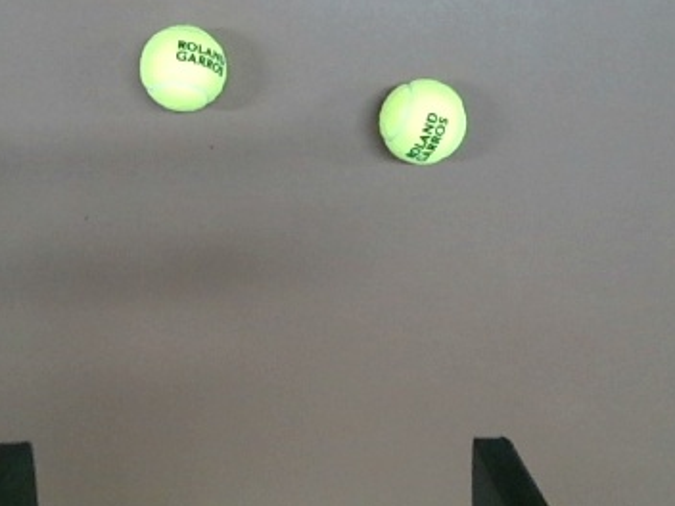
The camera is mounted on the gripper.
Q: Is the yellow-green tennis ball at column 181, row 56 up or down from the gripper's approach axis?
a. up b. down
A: a
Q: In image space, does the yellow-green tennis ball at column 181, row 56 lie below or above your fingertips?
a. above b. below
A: a
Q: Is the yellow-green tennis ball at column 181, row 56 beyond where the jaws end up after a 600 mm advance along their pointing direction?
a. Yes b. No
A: b
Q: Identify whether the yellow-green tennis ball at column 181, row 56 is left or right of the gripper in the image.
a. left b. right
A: a
